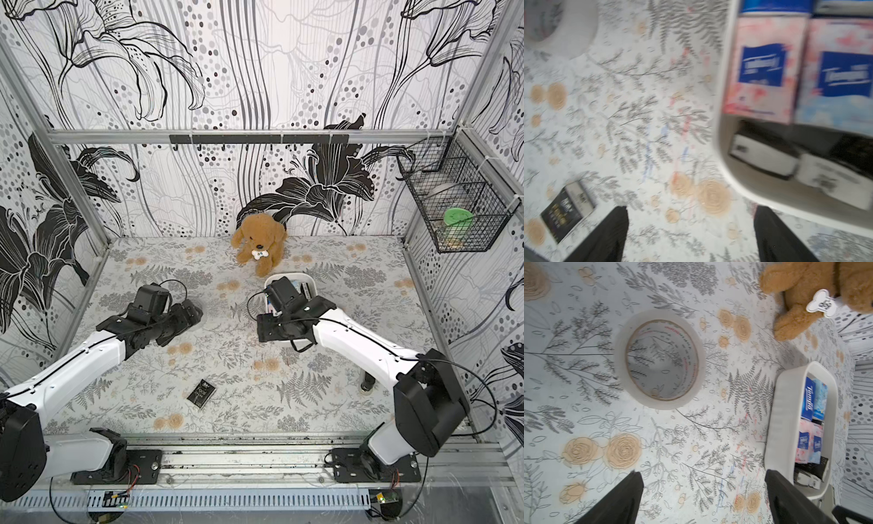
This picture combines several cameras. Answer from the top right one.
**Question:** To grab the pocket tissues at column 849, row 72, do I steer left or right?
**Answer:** In this image, the pocket tissues at column 849, row 72 sits on the gripper's right.

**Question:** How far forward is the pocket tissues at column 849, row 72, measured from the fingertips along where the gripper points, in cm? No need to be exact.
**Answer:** Moving straight along its axis, the tool tip reaches the level of the pocket tissues at column 849, row 72 after 6 cm.

